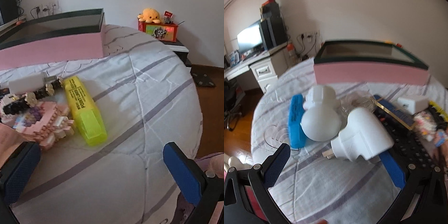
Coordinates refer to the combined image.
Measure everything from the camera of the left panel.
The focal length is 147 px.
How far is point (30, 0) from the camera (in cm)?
103.9
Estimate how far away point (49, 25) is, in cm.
40.5
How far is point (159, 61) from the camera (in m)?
0.218
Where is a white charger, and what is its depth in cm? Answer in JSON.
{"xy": [25, 84], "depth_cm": 16.8}
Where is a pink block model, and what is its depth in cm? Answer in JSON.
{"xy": [49, 122], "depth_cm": 12.0}
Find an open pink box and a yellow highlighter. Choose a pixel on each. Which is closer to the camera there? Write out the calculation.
Open pink box: at (42, 50), depth ≈ 23.5 cm
Yellow highlighter: at (85, 108), depth ≈ 13.7 cm
Depths: 13.7 < 23.5
Closer: yellow highlighter
